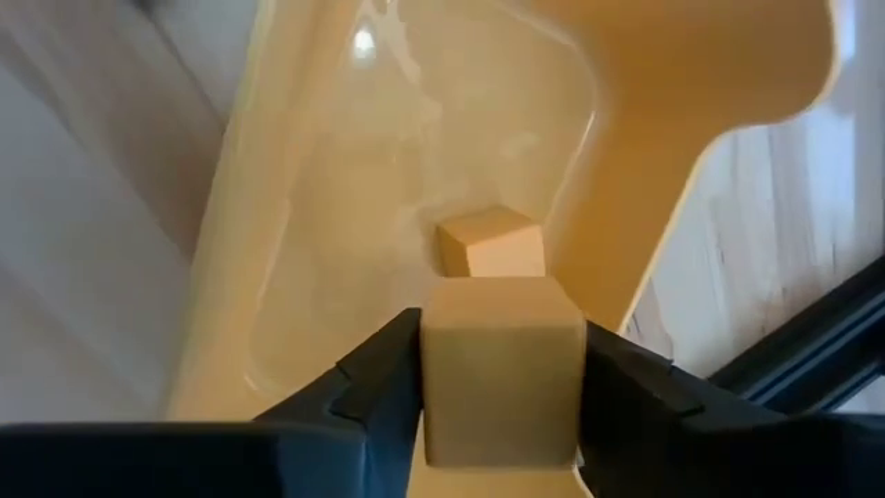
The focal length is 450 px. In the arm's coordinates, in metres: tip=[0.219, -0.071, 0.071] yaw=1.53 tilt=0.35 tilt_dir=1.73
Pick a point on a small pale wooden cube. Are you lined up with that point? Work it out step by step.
Small pale wooden cube: pixel (498, 371)
Spot straight below the gripper: (493, 327)
Offset right in the image: about -0.010 m
Offset up in the image: about 0.005 m (measured parallel to the ground, though from here the point appears below the landing spot)
Image right, in the arm's axes = (cos(yaw), sin(yaw)) = (cos(1.53), sin(1.53)) = (0.041, 0.999)
Image up, in the arm's axes = (-sin(yaw), cos(yaw)) = (-0.999, 0.041)
Move = offset right * image right + offset up * image up = -0.010 * (0.041, 0.999) + 0.005 * (-0.999, 0.041) = (-0.005, -0.010) m
New position = tip + move = (0.219, -0.071) + (-0.005, -0.010) = (0.214, -0.081) m
Distance to move = sqrt((-0.005)^2 + (-0.010)^2) = 0.011 m
Lined up (within 0.02 m)? 0.011 < 0.02, so yes
